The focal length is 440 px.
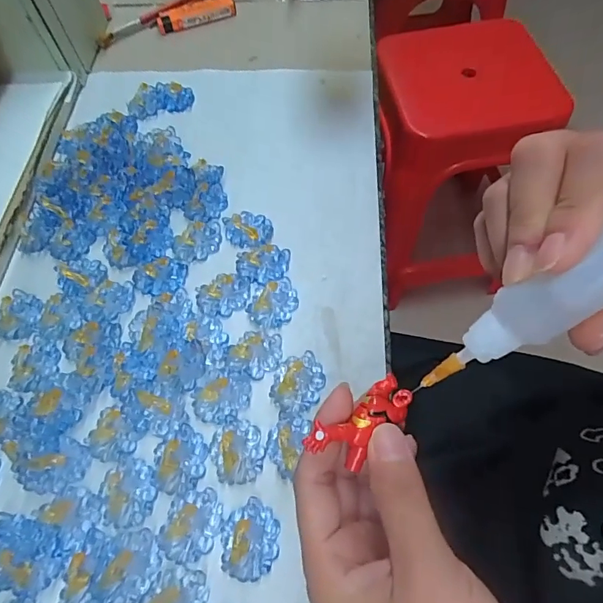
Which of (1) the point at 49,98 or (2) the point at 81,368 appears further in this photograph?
(1) the point at 49,98

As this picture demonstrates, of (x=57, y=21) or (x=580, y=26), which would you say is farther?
(x=580, y=26)

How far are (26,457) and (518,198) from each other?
27.3 centimetres

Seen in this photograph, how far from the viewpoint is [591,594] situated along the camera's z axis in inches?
8.07

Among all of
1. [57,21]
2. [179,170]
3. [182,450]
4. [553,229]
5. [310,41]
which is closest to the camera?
[553,229]

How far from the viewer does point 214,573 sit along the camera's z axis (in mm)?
227

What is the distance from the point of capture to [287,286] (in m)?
0.305

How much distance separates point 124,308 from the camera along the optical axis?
29.9 cm

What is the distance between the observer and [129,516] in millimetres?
236

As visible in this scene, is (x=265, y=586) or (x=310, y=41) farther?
(x=310, y=41)

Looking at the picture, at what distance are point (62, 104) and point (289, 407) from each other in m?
0.331

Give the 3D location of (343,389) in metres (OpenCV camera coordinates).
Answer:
(0.017, 0.037, 0.185)

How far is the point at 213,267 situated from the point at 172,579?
0.191 meters

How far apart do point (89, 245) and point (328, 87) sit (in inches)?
9.71

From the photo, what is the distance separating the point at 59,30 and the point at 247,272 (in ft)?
0.920

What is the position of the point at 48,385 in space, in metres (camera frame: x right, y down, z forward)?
(-0.162, 0.054, 0.277)

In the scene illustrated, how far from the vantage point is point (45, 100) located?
38.7 cm

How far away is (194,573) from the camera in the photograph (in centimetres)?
22.5

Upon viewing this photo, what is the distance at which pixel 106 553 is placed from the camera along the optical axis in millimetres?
224

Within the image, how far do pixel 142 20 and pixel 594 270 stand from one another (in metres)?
0.482

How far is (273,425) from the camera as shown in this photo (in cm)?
26.1

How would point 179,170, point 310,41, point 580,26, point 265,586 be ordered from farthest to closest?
point 580,26
point 310,41
point 179,170
point 265,586

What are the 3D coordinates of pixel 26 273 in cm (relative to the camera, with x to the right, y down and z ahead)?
(-20.0, -2.0, 31.7)
